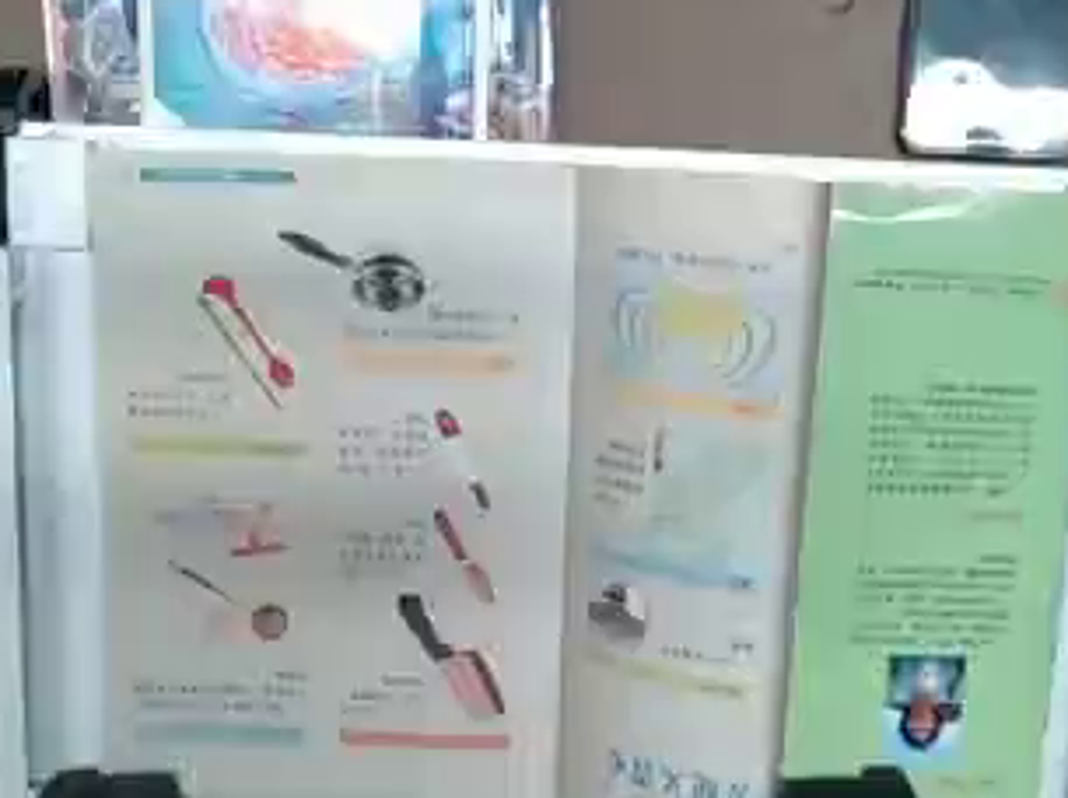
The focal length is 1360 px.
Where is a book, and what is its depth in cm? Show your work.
Pixel: (597, 495)
Edge pixels: (104, 495), (1066, 545)
Span in the image = √((1066 − 104)² + (545 − 495)²) = 963 px
Actual span ≈ 32.7 cm
Depth = focal length × actual span ÷ span in the image = 1360 × 32.7 ÷ 963 = 46.2 cm
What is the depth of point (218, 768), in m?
0.497
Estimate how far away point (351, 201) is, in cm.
45.8
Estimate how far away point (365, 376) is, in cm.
47.0
